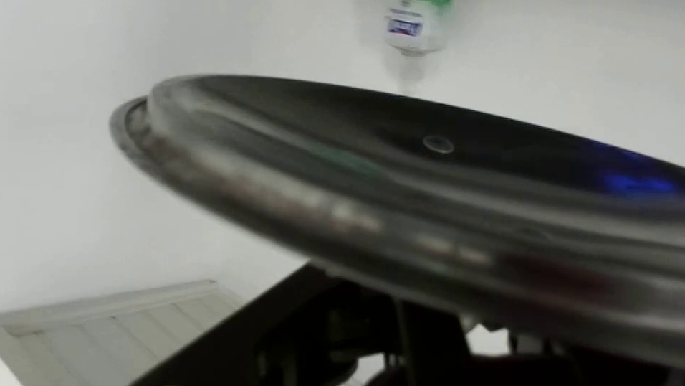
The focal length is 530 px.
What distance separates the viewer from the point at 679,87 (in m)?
0.455

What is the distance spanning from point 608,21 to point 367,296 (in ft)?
1.510

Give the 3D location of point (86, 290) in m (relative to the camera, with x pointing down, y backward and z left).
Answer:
(0.127, -0.686, 0.334)

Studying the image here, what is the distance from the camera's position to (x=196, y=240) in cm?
77.9

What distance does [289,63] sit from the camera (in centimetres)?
70.6

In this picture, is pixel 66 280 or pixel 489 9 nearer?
pixel 489 9

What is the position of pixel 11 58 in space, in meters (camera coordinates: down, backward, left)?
(-0.136, -0.519, 0.335)

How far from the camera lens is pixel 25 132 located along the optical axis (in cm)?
55.7

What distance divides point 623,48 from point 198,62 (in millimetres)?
475

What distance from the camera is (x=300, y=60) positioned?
0.694 m

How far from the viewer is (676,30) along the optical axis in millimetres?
448

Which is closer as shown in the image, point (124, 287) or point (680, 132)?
point (680, 132)

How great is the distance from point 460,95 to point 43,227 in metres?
0.504

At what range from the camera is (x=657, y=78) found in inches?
18.23

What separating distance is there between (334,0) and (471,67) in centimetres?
19.9

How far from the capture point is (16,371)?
0.555 m

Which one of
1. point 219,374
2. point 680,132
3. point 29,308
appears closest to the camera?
point 219,374
